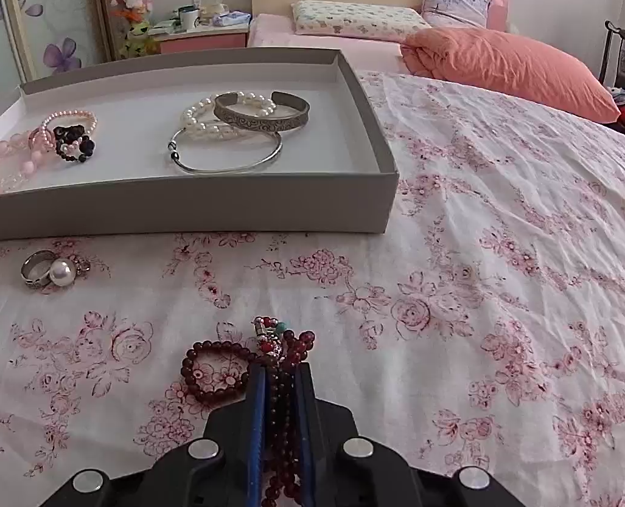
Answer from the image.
What's the difference between how far the surface at (333, 16) is and how far the surface at (581, 157) is from the camera?
118.1 cm
In terms of depth, which comes first from the camera: the surface at (127, 107) or the surface at (563, 457)?
the surface at (563, 457)
Which has the larger depth value, the surface at (36, 155) or the surface at (45, 106)?
the surface at (45, 106)
Camera-to-surface at (422, 31) range?
111.9 cm
What's the length of the vector from the surface at (422, 31) to the surface at (45, 106)?
123.5 cm
